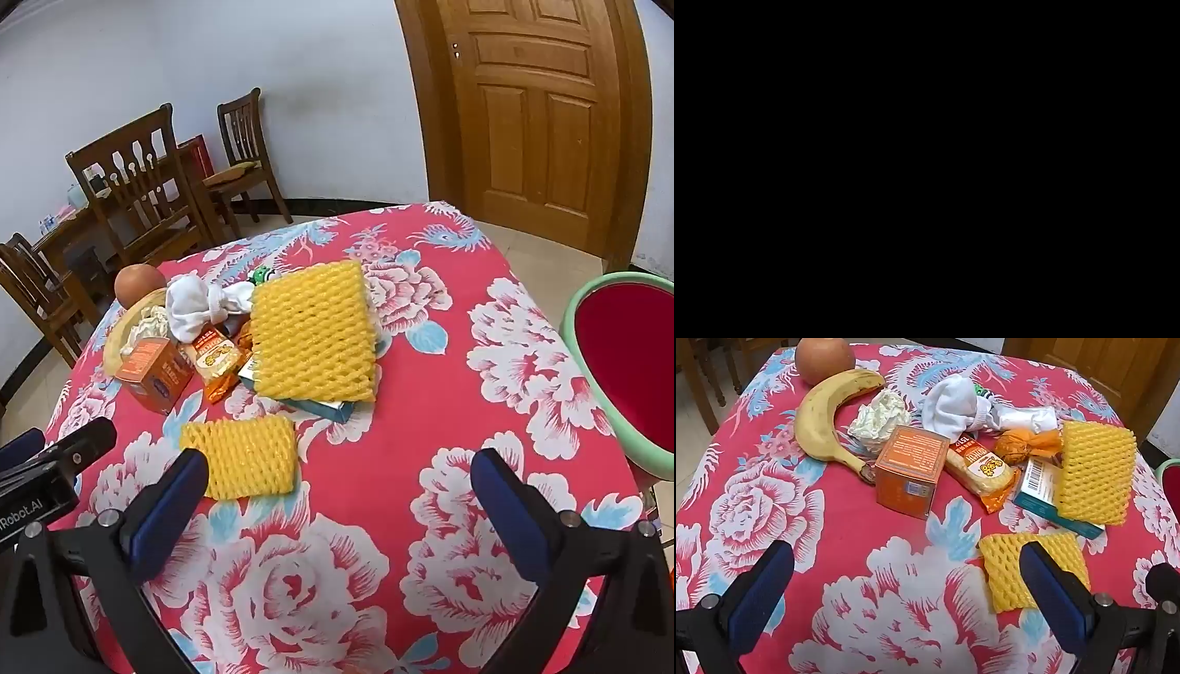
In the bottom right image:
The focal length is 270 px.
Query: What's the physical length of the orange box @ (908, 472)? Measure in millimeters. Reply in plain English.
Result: Best guess, 66 millimeters.
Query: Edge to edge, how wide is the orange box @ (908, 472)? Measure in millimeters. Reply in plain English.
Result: 44 millimeters, roughly.
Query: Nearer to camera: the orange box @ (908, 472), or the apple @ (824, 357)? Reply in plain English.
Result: That would be the orange box.
